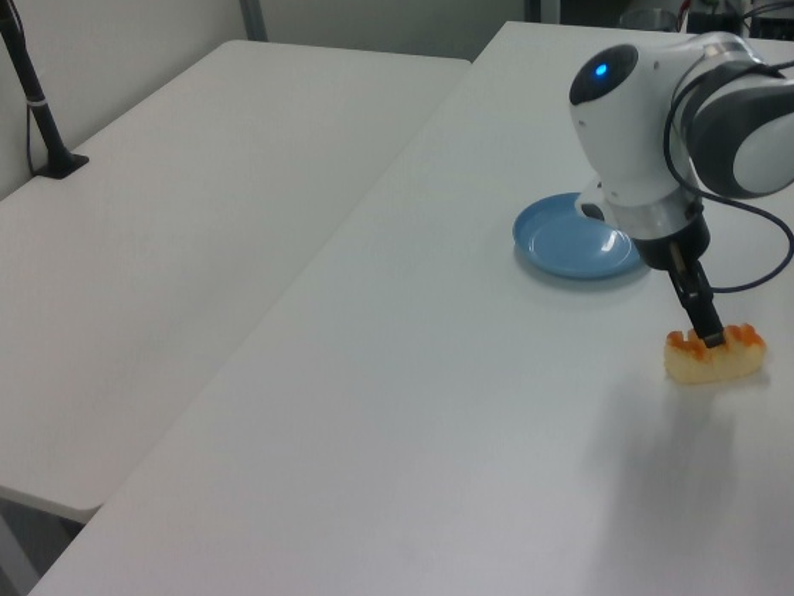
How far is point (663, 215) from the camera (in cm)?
82.5
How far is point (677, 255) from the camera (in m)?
0.866
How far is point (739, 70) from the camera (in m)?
0.731
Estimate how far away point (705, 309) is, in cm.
87.2
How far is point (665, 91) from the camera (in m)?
0.771
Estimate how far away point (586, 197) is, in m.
0.894
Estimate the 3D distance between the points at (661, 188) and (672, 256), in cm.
9.3
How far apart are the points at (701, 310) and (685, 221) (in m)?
0.102
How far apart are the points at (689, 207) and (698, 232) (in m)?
0.043
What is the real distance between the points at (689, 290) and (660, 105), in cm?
20.7
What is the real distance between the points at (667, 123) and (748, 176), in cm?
10.7
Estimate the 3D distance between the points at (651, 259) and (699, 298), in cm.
6.1
